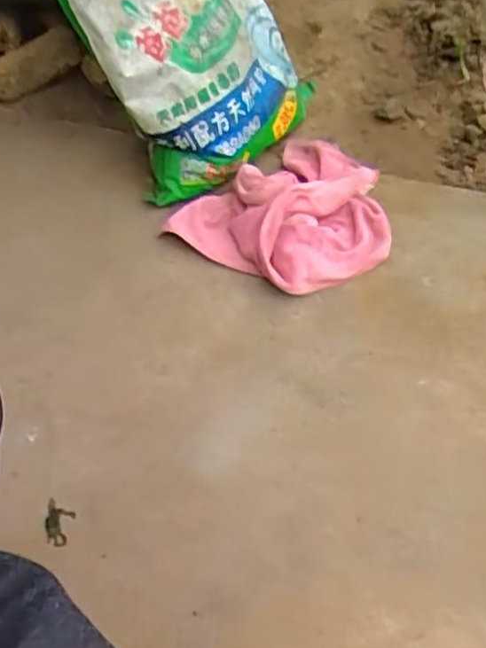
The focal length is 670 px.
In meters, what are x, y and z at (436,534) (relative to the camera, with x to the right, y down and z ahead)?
(0.190, 0.206, 0.620)

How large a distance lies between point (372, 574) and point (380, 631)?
52 millimetres

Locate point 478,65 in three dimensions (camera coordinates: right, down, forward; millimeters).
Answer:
(353, -383, 1015)

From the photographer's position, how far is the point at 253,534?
0.643 metres

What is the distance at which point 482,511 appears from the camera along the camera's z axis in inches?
24.80

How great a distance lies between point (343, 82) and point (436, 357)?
0.534m

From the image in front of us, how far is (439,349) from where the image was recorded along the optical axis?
0.746 m

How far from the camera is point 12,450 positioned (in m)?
0.716

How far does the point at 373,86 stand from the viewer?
3.501ft

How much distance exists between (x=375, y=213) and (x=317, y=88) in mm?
311

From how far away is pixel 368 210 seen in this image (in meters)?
0.848

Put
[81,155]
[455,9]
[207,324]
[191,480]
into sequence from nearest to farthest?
[191,480] → [207,324] → [81,155] → [455,9]

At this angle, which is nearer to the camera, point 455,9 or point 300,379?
point 300,379

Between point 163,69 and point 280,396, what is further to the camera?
point 163,69

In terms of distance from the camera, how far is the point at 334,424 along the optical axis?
702 mm

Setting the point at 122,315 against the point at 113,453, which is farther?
the point at 122,315

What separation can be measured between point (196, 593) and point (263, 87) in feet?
2.095

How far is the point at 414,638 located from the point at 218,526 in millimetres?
216

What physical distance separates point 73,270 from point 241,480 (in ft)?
1.161

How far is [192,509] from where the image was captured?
0.662 meters

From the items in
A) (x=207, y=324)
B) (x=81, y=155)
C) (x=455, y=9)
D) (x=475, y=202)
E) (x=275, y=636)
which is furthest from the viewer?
(x=455, y=9)

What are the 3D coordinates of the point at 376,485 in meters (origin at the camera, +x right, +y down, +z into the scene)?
(0.136, 0.164, 0.654)

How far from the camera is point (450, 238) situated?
33.12 inches
